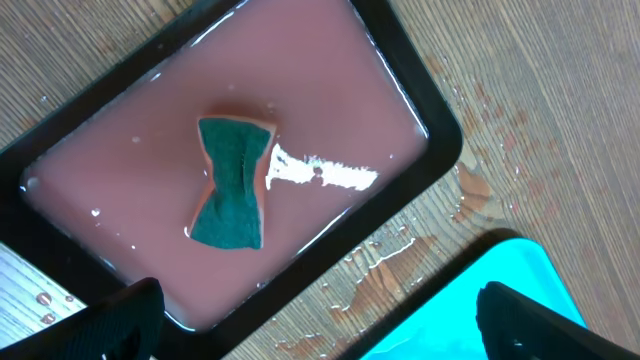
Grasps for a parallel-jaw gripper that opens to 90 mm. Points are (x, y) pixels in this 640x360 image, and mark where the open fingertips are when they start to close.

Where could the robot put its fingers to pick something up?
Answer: [[196, 177], [273, 184]]

